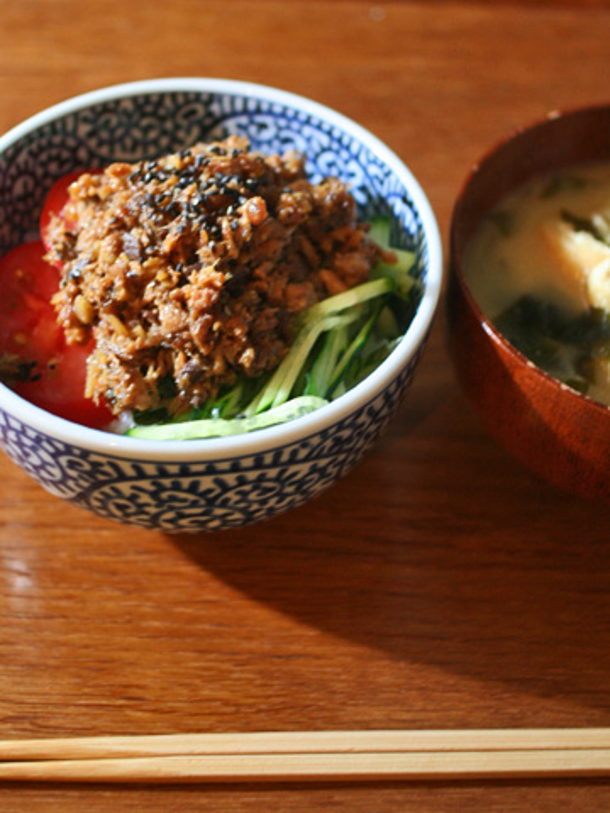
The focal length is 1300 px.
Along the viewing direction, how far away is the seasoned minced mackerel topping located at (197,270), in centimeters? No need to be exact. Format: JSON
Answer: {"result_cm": 34}
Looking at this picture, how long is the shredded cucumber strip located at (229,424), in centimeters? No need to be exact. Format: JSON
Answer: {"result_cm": 5}
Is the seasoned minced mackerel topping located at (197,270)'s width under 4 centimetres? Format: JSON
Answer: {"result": false}
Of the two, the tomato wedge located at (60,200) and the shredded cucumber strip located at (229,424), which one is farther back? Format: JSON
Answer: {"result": "tomato wedge"}
